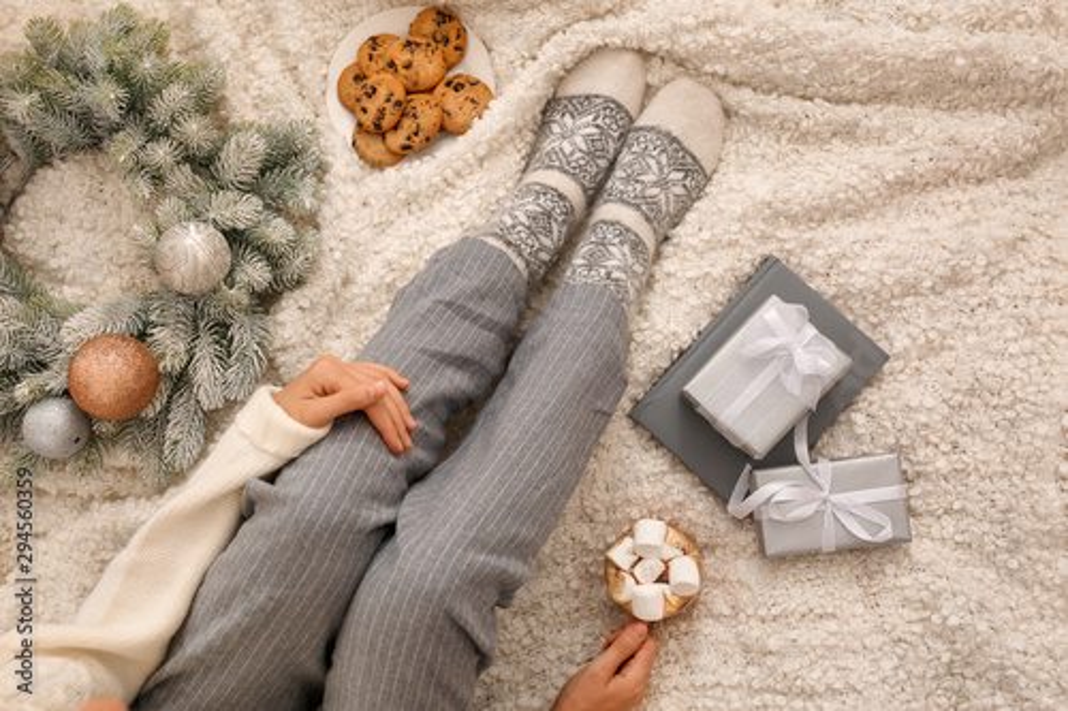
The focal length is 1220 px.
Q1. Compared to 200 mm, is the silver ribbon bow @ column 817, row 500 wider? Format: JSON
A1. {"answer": false}

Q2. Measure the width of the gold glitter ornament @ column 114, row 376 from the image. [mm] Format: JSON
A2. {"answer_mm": 75}

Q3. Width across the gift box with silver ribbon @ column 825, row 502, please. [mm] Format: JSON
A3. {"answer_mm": 122}

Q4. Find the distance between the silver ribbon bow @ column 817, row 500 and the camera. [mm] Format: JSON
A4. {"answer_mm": 1107}

